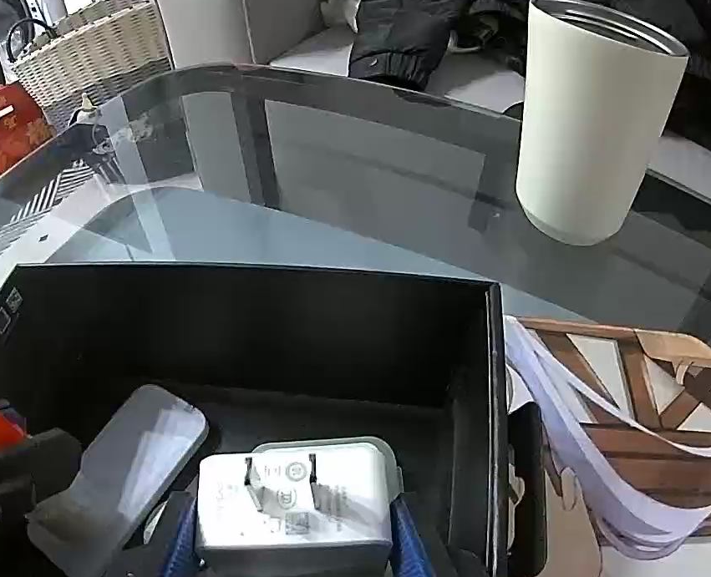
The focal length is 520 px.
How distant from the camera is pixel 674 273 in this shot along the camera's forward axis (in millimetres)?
275

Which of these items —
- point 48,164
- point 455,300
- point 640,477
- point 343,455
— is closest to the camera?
point 343,455

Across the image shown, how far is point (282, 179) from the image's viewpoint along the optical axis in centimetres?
34.6

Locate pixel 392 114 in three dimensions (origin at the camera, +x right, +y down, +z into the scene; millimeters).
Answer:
(33, -147, 414)

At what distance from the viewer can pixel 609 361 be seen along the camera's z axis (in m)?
0.22

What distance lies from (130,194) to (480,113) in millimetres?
281

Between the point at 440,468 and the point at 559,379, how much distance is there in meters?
0.08

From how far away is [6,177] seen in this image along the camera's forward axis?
1.247 feet

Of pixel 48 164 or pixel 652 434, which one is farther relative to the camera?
pixel 48 164

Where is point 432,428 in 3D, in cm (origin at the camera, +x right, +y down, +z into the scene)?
(3.0, 5.3, 19.0)

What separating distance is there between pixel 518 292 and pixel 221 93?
0.37 metres

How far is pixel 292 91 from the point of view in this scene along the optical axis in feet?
1.50

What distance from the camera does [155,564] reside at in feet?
0.26

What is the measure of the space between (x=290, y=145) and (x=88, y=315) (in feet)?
0.80

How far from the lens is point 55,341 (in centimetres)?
18.4

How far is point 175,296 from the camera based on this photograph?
6.63 inches

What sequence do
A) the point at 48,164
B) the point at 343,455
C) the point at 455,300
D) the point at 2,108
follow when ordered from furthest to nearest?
the point at 2,108, the point at 48,164, the point at 455,300, the point at 343,455

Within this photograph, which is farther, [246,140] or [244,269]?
[246,140]

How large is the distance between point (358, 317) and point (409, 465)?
60 mm

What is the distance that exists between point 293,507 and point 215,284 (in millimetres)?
85

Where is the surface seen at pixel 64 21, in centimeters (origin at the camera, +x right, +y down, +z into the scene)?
(-67.8, -70.8, 100.3)

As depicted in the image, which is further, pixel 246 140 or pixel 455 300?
pixel 246 140

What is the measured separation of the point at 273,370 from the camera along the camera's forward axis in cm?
19.1
